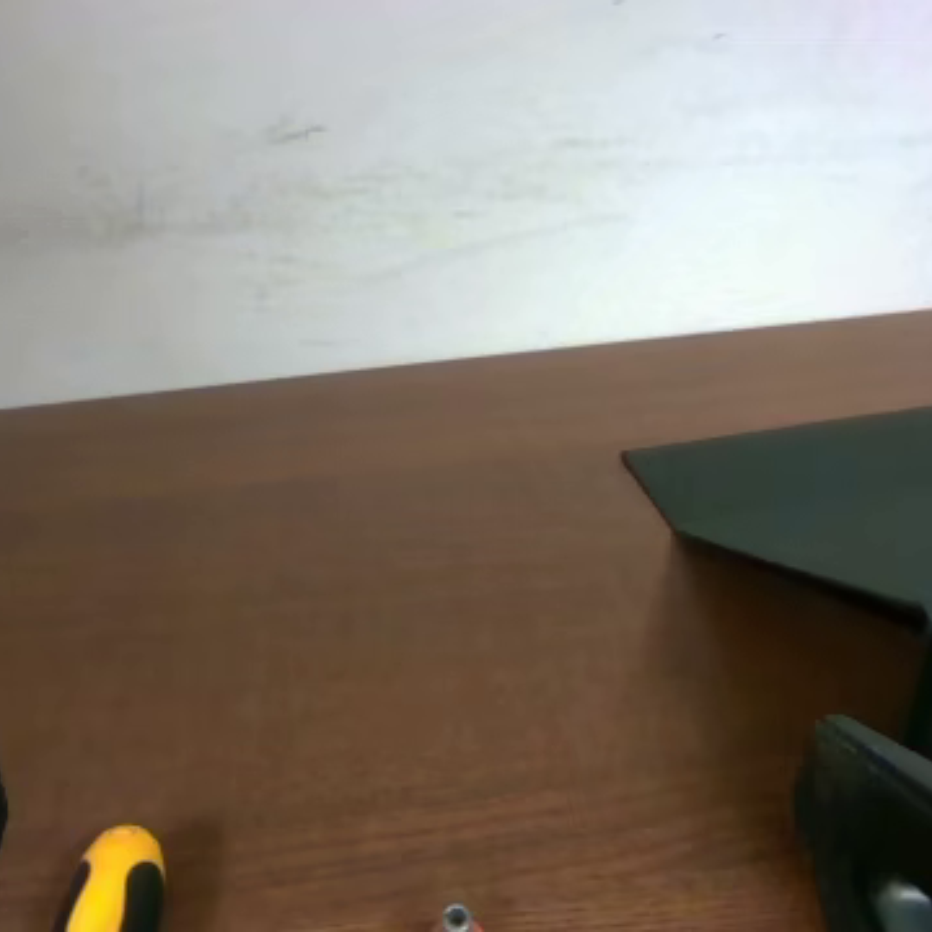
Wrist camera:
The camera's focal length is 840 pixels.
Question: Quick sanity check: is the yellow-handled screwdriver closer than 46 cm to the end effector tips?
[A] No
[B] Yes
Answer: [B]

